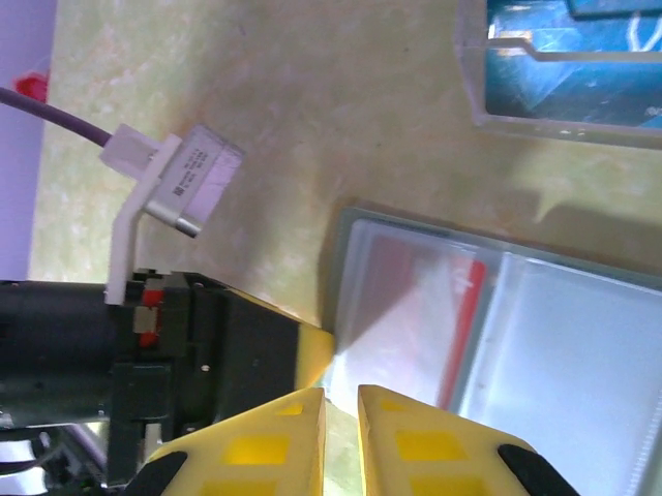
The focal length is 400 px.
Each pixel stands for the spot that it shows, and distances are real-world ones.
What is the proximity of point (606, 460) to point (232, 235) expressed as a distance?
0.728 ft

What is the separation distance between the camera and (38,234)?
0.449m

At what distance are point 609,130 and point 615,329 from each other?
7.1 cm

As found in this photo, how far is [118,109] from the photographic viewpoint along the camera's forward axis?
1.153ft

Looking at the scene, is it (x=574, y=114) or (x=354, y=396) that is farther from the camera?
(x=354, y=396)

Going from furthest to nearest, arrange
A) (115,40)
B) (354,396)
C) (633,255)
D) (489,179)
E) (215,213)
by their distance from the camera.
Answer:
(115,40) → (215,213) → (354,396) → (489,179) → (633,255)

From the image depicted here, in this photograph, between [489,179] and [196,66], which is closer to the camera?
[489,179]

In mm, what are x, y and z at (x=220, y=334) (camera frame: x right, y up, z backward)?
(-46, -35, -164)

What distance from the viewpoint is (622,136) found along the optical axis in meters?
0.144

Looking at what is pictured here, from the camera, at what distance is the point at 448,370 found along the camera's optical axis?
173mm

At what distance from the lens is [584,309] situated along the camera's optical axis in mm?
145

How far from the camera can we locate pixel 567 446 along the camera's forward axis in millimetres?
148

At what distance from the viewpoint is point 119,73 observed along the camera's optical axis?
1.151 ft

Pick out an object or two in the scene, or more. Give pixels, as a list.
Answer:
- purple cable [52,116]

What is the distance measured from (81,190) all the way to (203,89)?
0.195m

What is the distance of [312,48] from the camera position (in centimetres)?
22.9

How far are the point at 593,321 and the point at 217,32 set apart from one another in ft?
0.922

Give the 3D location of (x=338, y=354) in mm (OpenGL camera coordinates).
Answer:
(3, -56, -213)
